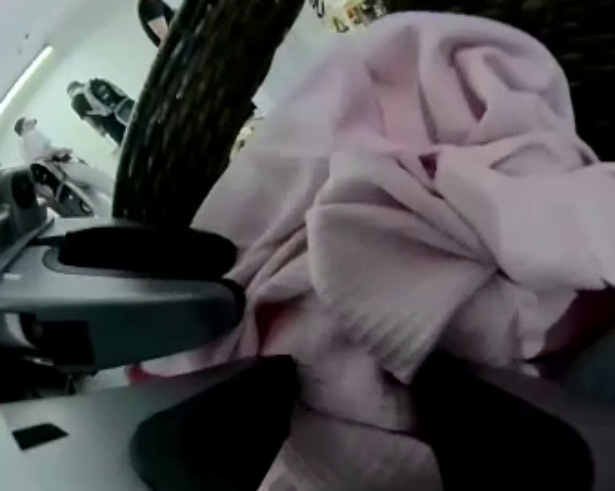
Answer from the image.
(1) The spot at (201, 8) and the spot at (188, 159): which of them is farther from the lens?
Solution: the spot at (188, 159)
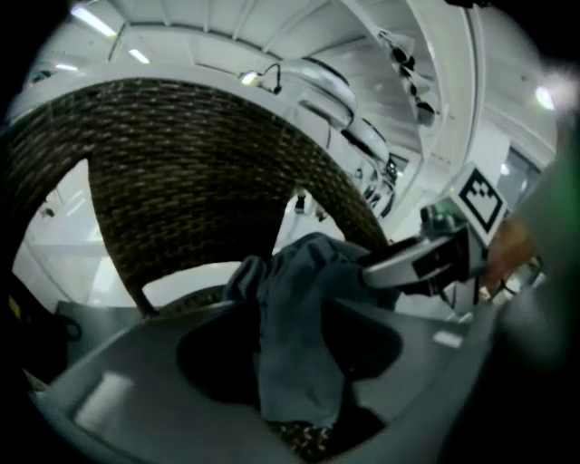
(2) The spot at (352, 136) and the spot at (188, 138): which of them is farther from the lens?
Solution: the spot at (352, 136)
